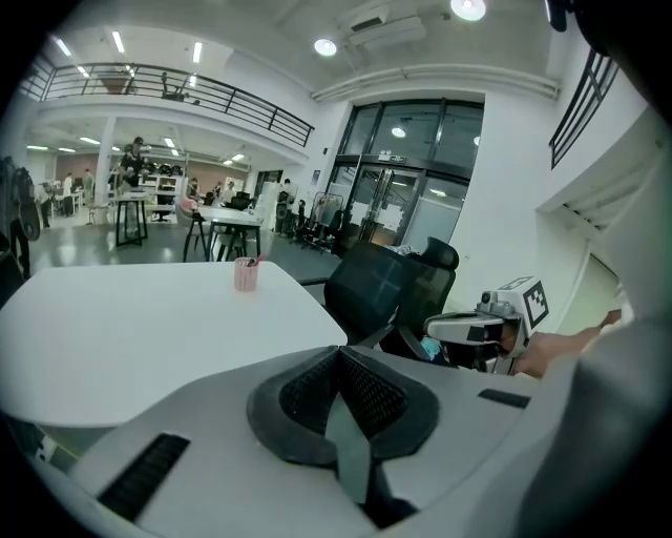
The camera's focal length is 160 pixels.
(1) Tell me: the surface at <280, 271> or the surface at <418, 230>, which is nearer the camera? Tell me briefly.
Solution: Should be the surface at <280, 271>.
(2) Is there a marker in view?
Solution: yes
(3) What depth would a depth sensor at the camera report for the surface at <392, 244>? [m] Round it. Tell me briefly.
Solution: About 3.3 m.
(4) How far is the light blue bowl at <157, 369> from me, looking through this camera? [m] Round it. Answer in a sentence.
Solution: This photo doesn't show any light blue bowl.
